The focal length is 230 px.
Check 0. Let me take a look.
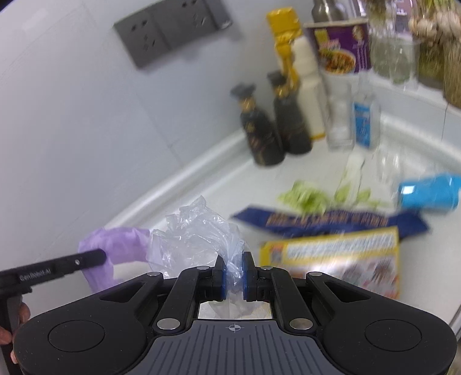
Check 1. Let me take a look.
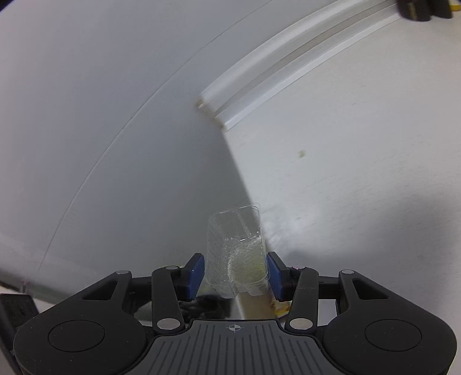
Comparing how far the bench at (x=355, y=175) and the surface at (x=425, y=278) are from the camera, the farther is the bench at (x=355, y=175).
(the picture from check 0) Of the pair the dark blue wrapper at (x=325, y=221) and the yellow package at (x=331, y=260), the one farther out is the dark blue wrapper.
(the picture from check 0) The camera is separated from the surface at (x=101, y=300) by 6.0 cm.
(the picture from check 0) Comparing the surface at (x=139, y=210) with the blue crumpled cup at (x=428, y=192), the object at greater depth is the surface at (x=139, y=210).
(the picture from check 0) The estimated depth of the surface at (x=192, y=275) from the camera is 8.7 cm.
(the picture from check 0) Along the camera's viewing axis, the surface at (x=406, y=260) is 19.9 cm out.
